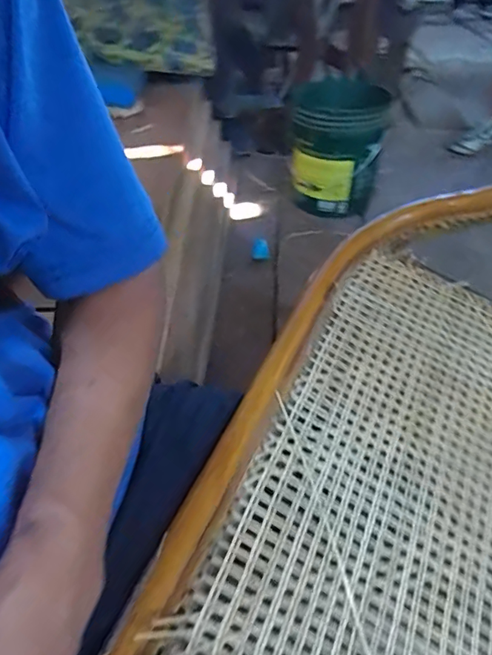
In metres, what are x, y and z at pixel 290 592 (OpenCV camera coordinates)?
(0.033, 0.199, 0.360)

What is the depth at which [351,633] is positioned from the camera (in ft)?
1.155

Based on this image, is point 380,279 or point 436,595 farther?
point 380,279

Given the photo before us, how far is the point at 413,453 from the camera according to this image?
18.25 inches

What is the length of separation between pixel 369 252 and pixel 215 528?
1.293 ft

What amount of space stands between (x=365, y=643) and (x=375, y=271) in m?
0.402

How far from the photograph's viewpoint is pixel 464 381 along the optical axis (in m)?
0.533

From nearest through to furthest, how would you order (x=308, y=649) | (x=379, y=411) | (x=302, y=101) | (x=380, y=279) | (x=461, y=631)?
1. (x=308, y=649)
2. (x=461, y=631)
3. (x=379, y=411)
4. (x=380, y=279)
5. (x=302, y=101)

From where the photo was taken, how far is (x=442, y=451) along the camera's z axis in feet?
1.552

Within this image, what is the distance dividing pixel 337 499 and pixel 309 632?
0.105 metres

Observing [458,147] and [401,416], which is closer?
[401,416]

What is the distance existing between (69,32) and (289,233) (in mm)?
1269

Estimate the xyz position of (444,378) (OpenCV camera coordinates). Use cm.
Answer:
(21.9, 5.6, 52.9)

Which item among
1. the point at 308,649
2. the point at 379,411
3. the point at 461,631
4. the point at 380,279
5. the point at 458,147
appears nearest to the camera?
the point at 308,649

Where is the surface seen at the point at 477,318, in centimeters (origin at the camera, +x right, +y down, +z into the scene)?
(28.4, -1.2, 58.9)

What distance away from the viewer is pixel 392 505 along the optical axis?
1.395 feet

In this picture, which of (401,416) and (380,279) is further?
(380,279)

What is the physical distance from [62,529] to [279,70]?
8.485 feet

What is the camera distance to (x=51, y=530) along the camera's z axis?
0.219 meters

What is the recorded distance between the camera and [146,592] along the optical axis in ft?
1.105

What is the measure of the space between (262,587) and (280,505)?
6.5 cm

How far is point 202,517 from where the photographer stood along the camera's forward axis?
38.1 cm

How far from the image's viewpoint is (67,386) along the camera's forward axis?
27.2cm
